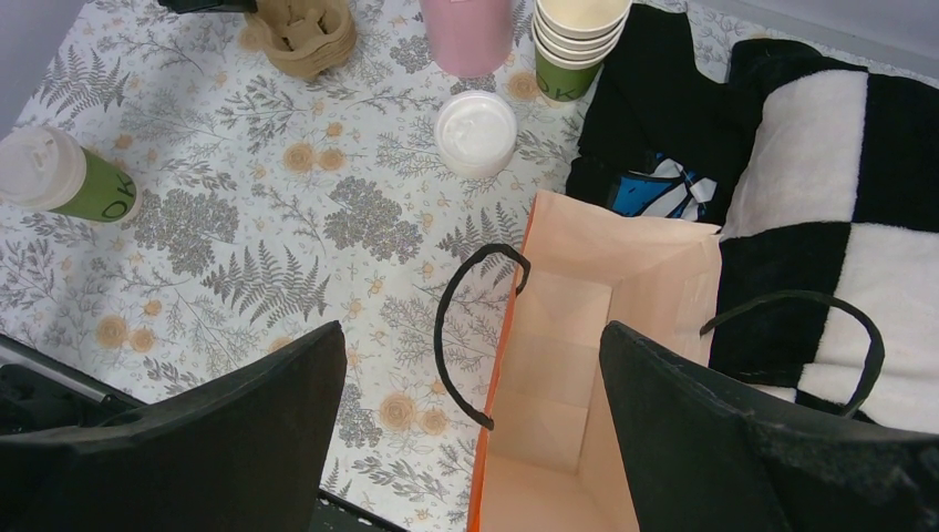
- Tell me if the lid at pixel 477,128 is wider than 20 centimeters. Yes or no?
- no
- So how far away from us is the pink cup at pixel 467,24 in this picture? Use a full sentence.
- Along the camera's viewing axis, the pink cup at pixel 467,24 is 50.0 centimeters out.
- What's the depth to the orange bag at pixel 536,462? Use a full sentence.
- The distance from the camera to the orange bag at pixel 536,462 is 51.5 centimeters.
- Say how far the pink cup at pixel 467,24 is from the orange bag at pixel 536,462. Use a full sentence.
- The vector from the pink cup at pixel 467,24 to the orange bag at pixel 536,462 has a length of 47.1 centimeters.
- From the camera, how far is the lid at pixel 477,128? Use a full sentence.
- Seen from the camera, the lid at pixel 477,128 lies at a depth of 54.0 centimeters.
